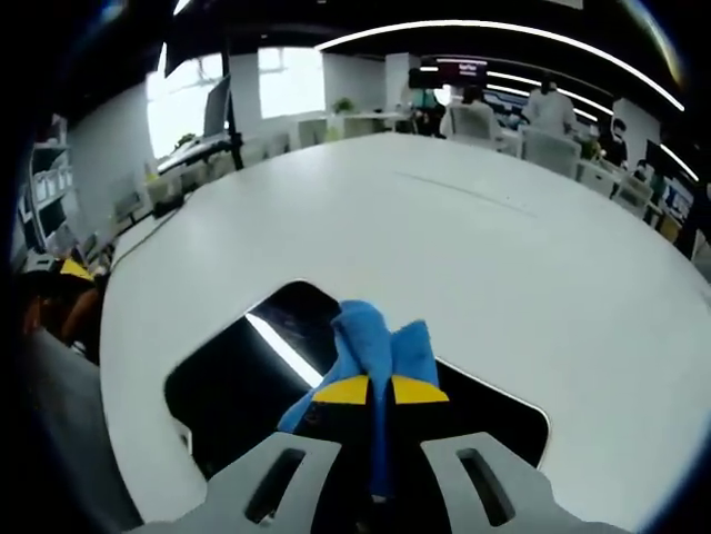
**Question:** What depth does the camera see the blue cleaning cloth @ [372, 347] at? A rough figure will do.
**Answer:** 12 centimeters.

**Question:** Estimate how far from the lens the white table @ [467, 245] is. A rough figure will do.
**Answer:** 24 centimeters.

**Question:** I want to know how far the blue cleaning cloth @ [372, 347] is from the point at [457, 250]. A rough figure will do.
**Answer:** 16 centimeters.

**Question:** Farther one, the point at [402, 223] or the point at [457, 250]?
**Answer:** The point at [402, 223].

**Question:** The point at [477, 316] and the point at [371, 287]: which of them is farther from the lens?
**Answer:** The point at [371, 287].

**Question:** how about the point at [480, 268], is it farther than 9 centimeters from the camera
Write 1 for yes and 0 for no.
**Answer:** 1

